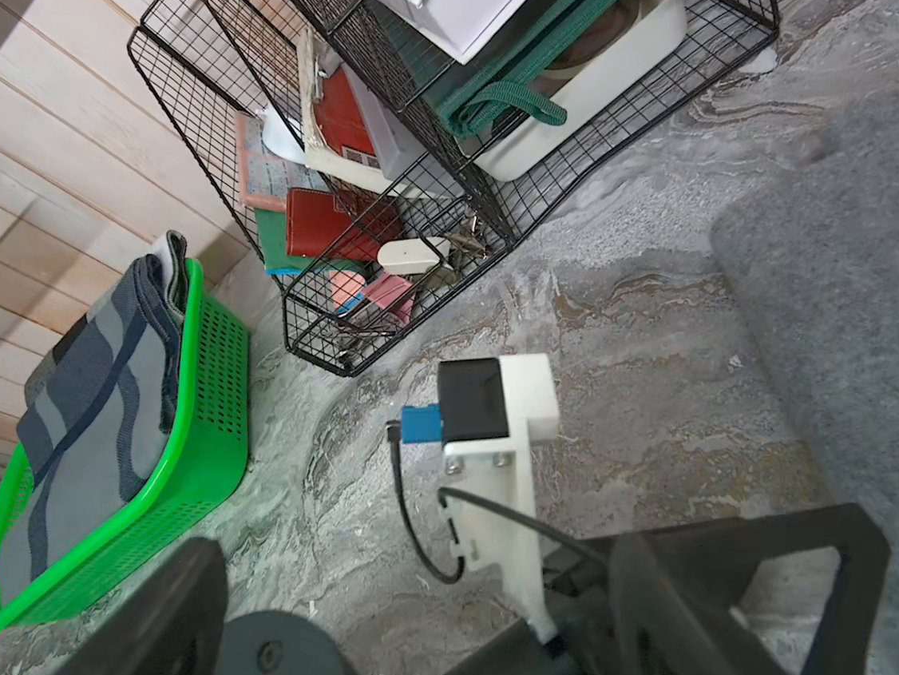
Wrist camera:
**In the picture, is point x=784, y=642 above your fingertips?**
No.

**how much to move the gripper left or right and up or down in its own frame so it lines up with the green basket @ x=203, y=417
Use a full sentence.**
In gripper coordinates, pointing the fingers straight at the green basket @ x=203, y=417 calls for a shift of 0.205 m to the left and 0.245 m down.

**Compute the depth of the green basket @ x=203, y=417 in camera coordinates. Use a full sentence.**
Relative to the camera, the green basket @ x=203, y=417 sits at a depth of 0.482 m.

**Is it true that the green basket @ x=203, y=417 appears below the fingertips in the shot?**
No.

